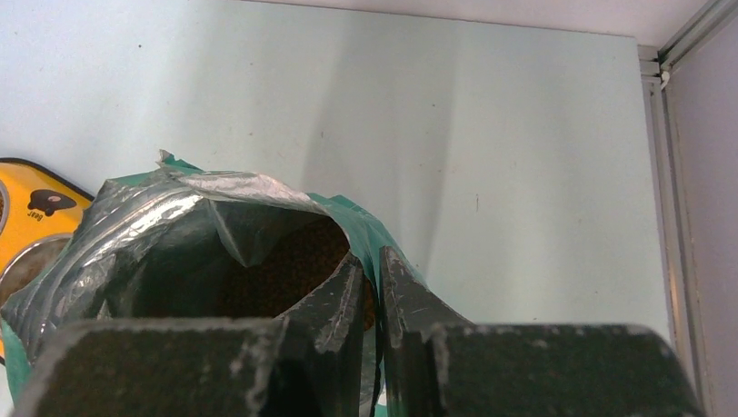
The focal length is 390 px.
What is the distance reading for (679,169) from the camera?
0.57 metres

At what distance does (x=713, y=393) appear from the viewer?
0.48 m

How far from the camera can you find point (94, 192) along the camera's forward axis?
0.55 m

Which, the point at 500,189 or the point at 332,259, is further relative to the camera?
the point at 500,189

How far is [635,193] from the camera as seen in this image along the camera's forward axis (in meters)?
0.54

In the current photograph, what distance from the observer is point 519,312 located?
0.49 meters

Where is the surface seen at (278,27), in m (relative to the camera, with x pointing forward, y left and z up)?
(0.637, 0.147, 0.295)

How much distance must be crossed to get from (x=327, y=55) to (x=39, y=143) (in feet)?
1.47

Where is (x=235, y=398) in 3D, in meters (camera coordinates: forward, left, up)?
(0.031, 0.011, -0.015)

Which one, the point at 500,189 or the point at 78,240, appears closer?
the point at 78,240

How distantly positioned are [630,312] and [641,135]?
261 mm

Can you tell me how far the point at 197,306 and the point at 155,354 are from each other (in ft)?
0.56

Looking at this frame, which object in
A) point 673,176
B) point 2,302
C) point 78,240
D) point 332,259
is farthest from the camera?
point 673,176

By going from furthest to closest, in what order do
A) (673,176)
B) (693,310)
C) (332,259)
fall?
(673,176) > (693,310) > (332,259)

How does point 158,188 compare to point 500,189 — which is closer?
point 158,188

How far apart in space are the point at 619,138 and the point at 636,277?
20.3cm

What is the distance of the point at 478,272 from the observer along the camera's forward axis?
0.51 m

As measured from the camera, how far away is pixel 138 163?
1.853 ft

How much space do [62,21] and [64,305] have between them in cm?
73.9

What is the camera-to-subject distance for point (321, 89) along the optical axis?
23.56 inches

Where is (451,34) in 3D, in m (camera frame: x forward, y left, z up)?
(0.626, -0.133, 0.280)

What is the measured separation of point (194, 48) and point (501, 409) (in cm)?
71.8

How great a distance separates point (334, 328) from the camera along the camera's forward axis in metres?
0.07
